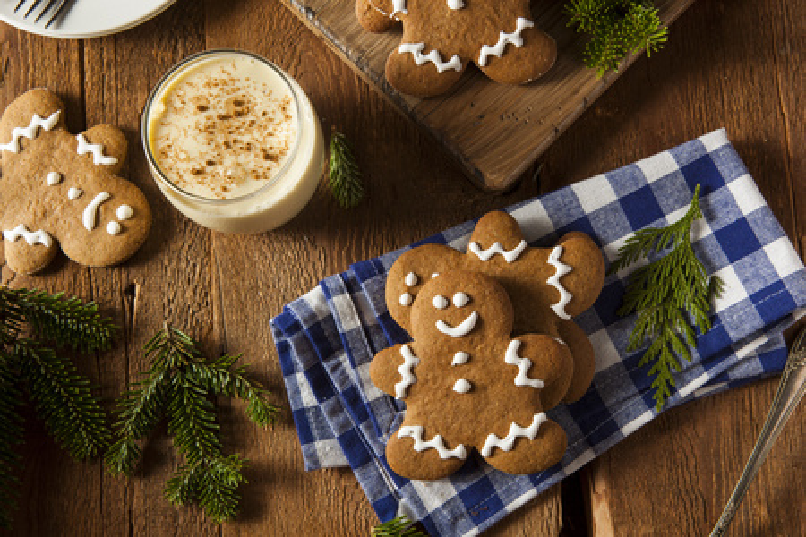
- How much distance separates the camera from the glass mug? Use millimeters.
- 565 mm.
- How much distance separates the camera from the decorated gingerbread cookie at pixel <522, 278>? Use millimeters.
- 565 mm.
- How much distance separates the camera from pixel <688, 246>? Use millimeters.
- 577 mm.
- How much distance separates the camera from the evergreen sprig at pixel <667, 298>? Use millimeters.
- 580 mm.
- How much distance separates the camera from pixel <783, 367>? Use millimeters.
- 585 mm.
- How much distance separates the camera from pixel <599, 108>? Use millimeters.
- 610 mm.
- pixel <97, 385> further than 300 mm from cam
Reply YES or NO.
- YES.
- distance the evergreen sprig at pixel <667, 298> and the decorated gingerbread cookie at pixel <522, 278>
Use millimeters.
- 67 mm.
